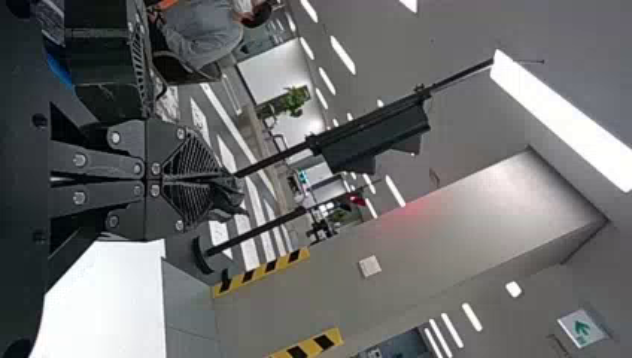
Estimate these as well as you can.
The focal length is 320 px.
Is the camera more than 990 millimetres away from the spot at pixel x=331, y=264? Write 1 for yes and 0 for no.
1
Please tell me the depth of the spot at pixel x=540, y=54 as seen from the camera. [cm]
212
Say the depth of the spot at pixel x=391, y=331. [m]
2.37
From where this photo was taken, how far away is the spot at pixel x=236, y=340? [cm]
220
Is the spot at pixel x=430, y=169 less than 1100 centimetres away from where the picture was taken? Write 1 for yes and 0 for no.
1
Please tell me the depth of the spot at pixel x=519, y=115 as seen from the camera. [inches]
99
